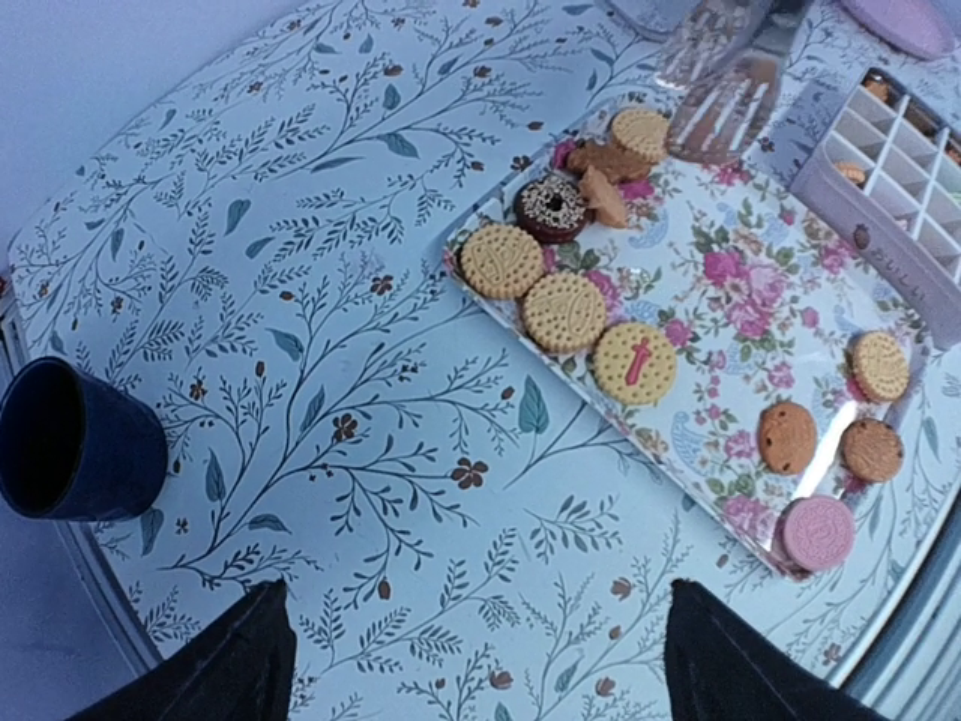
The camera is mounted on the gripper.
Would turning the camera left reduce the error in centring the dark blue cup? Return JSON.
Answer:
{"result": "yes"}
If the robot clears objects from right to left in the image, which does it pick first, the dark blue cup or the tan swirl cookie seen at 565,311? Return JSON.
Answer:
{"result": "the tan swirl cookie"}
